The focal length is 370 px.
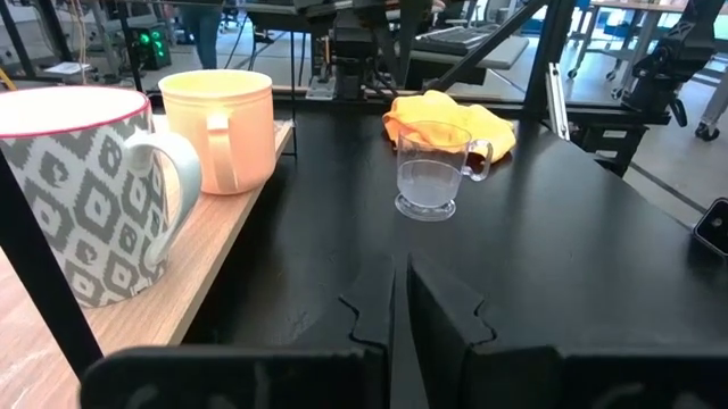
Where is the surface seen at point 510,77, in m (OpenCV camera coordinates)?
(0.356, -0.329, 0.914)

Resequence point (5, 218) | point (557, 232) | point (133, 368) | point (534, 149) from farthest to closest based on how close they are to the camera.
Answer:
point (534, 149) → point (557, 232) → point (5, 218) → point (133, 368)

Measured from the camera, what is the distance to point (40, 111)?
0.153 m

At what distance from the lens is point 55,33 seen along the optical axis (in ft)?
13.591

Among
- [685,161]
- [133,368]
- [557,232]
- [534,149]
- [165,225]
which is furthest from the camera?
[685,161]

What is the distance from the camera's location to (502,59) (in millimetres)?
866

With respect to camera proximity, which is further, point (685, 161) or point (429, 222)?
point (685, 161)

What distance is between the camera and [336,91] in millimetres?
705

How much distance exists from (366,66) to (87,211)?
23.86 inches

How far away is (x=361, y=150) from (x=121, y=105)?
0.392 m

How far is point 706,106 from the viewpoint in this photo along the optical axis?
3.059 m

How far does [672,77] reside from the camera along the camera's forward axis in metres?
0.717

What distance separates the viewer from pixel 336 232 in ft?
1.178

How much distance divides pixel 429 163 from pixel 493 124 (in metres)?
0.261

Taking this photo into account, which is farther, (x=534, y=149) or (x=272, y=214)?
(x=534, y=149)

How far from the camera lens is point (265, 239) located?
0.343m

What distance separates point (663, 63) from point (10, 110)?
94.1 centimetres

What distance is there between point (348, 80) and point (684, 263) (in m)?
0.561

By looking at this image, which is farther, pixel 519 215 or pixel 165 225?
pixel 519 215

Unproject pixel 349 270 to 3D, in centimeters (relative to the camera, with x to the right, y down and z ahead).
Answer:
(-1.5, 5.2, 31.2)

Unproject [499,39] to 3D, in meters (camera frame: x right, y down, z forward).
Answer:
(0.247, -0.318, 0.682)

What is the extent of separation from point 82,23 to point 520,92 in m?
5.239

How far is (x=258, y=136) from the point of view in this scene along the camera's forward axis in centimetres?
29.6
